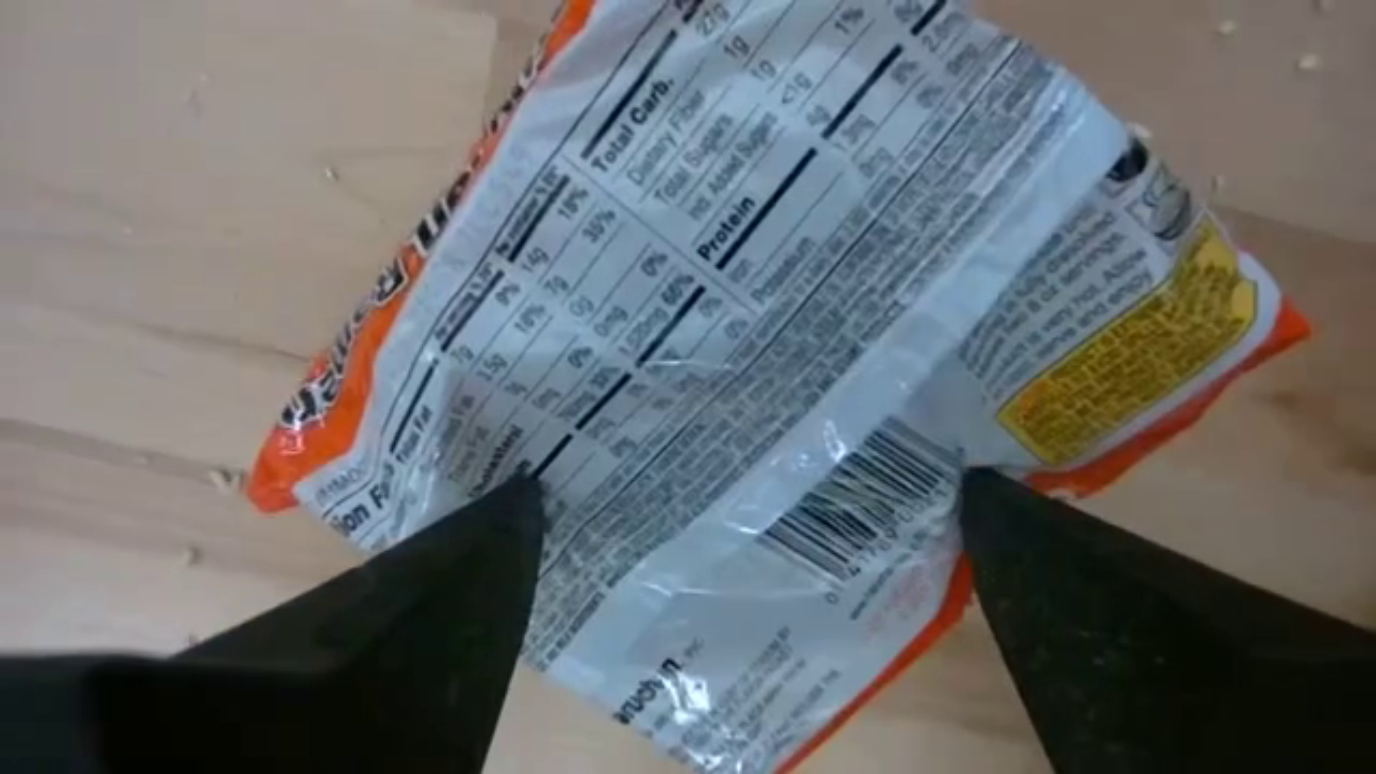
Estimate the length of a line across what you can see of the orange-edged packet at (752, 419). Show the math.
Physical span ≈ 11.0 cm
Edge pixels: (569, 685), (1016, 40)
Span in pixels = √((1016 − 569)² + (685 − 40)²) = 785 px
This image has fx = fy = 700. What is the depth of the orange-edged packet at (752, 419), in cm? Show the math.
Distance = focal length × physical span ÷ span in pixels = 700 × 11.0 ÷ 785 = 9.8 cm
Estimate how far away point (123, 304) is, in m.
0.124
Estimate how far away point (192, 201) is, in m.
0.119
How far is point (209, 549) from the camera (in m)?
0.137
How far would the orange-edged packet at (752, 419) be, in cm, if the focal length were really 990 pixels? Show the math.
Distance = focal length × physical span ÷ span in pixels = 990 × 11.0 ÷ 785 = 13.9 cm
